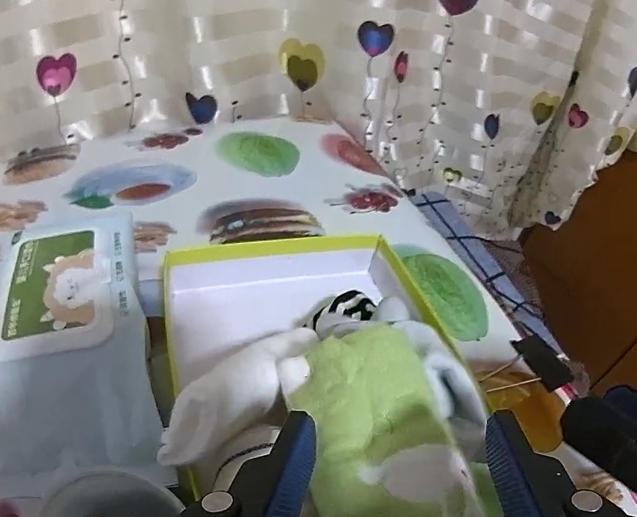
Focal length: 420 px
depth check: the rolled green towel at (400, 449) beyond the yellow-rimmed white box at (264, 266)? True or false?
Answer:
False
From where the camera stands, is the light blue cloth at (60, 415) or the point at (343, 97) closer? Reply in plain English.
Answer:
the light blue cloth at (60, 415)
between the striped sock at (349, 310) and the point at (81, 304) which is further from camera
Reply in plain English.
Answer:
The striped sock at (349, 310) is more distant.
